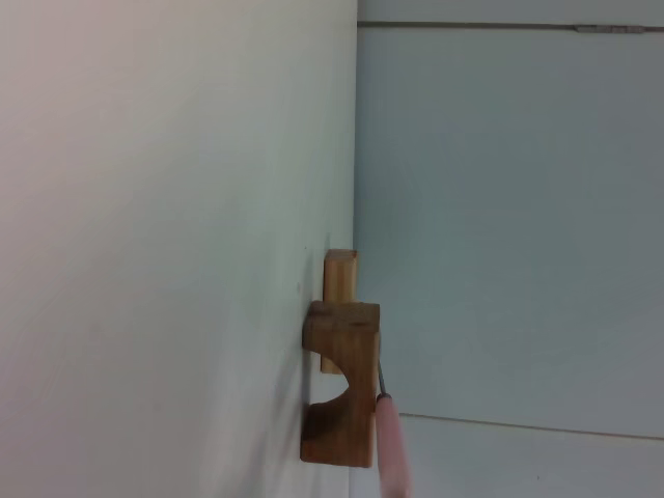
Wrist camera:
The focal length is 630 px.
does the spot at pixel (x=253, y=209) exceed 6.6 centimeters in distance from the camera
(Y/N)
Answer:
Y
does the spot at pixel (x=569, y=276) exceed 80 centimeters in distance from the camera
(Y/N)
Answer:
N
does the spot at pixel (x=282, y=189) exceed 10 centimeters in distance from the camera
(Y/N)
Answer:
Y
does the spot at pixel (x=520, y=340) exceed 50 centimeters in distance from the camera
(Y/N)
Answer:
Y
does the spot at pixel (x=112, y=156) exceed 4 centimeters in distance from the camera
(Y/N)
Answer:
Y
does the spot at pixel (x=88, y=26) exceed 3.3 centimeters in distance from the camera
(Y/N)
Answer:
Y
